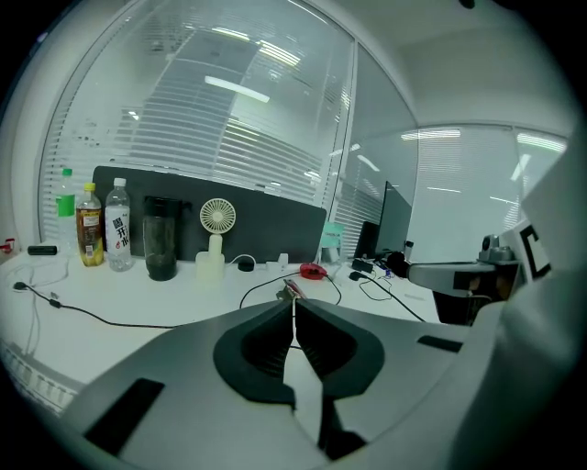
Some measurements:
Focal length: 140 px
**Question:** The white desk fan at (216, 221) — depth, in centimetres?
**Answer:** The camera is 31.6 centimetres from the white desk fan at (216, 221).

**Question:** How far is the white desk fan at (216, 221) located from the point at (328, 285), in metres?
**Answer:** I get 0.392 metres.

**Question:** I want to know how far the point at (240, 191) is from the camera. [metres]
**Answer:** I'd say 0.375 metres.

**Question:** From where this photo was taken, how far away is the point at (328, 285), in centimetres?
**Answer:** Roughly 44.6 centimetres.

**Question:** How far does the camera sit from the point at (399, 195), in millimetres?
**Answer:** Roughly 681 millimetres from the viewpoint.

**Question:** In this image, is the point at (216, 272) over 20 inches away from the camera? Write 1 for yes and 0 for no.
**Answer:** 0

